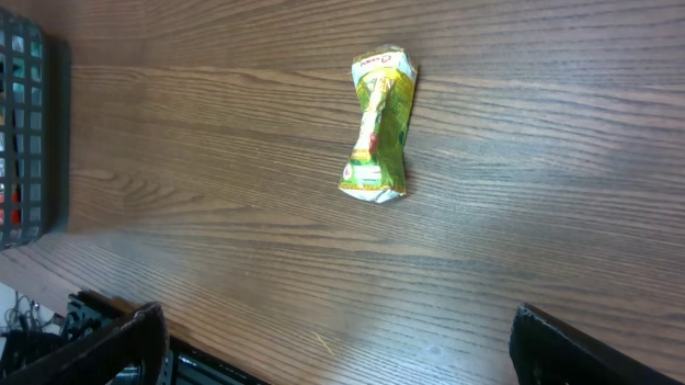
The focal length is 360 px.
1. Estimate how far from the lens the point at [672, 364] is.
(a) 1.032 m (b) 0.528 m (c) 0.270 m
c
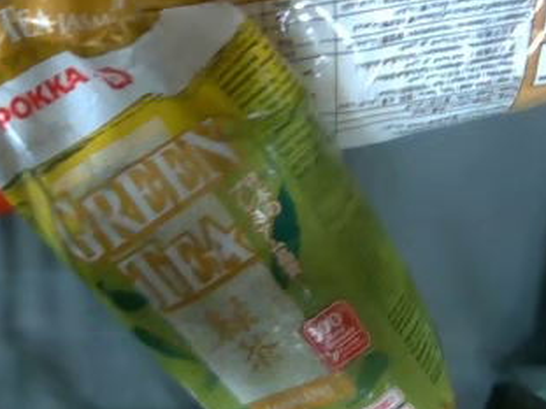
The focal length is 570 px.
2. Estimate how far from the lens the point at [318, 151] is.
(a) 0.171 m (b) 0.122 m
b
